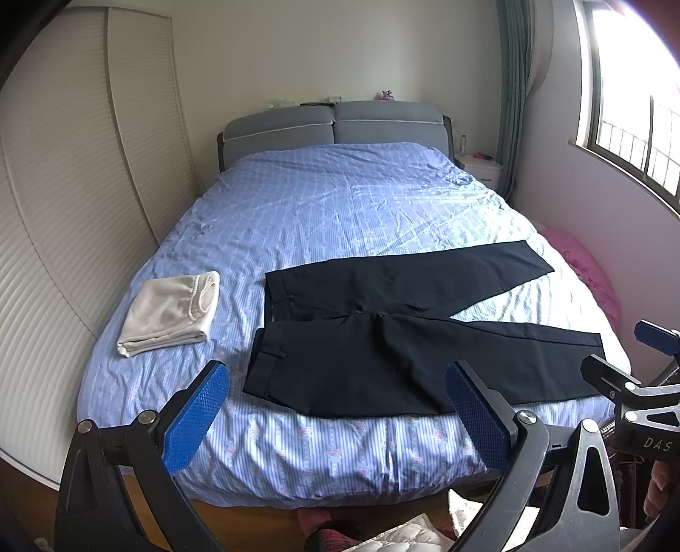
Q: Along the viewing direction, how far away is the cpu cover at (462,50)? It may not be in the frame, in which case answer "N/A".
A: N/A
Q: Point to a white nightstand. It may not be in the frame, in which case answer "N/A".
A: (482,167)
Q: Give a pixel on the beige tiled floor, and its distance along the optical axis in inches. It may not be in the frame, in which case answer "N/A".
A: N/A
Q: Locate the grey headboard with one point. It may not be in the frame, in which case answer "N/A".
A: (336,123)
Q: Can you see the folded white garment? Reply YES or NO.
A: YES
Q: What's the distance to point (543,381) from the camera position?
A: approx. 16.6 inches
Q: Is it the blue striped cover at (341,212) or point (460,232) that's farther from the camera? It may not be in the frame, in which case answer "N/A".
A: the blue striped cover at (341,212)
